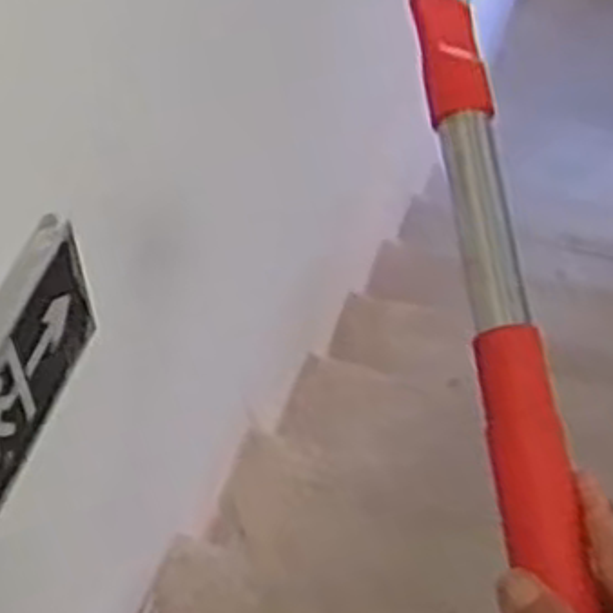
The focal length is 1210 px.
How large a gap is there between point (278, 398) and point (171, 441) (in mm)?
319

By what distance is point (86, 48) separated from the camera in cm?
153.2

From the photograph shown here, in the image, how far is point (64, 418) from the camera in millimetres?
1442

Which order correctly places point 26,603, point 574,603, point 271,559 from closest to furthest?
point 574,603, point 26,603, point 271,559

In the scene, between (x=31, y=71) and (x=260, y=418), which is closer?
(x=31, y=71)

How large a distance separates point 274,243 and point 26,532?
0.721 meters

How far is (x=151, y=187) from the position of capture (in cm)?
157.8

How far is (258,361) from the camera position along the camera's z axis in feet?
5.903

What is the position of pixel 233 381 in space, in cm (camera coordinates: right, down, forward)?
(-10.6, 10.7, 172.2)

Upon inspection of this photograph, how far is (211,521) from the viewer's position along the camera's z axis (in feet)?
5.371

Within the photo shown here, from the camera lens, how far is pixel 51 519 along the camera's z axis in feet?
4.500

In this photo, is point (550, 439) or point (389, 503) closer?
point (550, 439)

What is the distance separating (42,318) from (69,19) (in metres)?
0.686

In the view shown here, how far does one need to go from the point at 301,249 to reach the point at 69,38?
0.558 m

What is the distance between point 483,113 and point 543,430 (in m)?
0.134

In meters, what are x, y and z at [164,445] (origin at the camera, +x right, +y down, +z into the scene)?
(-0.186, 0.181, 1.565)

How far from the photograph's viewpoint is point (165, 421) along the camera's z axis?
1.573 m

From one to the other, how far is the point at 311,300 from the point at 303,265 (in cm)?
5.9

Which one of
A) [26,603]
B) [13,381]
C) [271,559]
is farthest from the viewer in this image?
[271,559]

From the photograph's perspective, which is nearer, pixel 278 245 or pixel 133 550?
pixel 133 550

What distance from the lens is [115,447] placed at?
1.475m

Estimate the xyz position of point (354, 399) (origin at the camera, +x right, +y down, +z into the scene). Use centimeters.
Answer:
(7.5, 15.1, 196.9)

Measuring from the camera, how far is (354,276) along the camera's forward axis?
221.9cm
